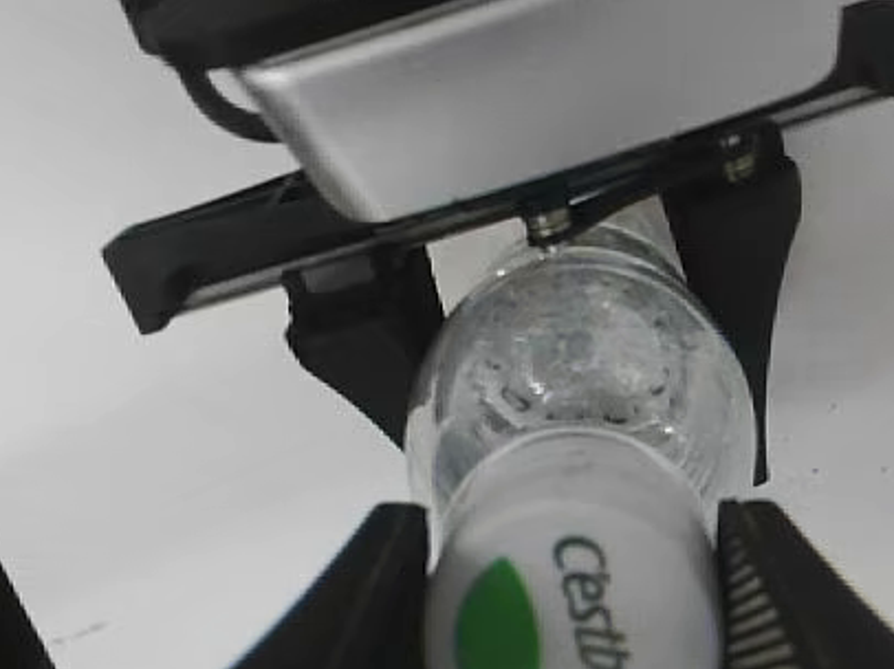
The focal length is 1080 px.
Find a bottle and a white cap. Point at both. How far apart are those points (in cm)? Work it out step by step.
Bottle: at (613, 661), depth ≈ 10.5 cm
White cap: at (573, 623), depth ≈ 10.4 cm
Gap across the image ≈ 0.5 cm
Depth gap = 10.5 - 10.4 = 0.1 cm
Straight-line distance = √(gap across the image² + depth gap²) = √(0.5² + 0.1²) = 0.5 cm
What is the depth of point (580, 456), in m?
0.111
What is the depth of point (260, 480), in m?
0.300
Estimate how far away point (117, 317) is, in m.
0.298
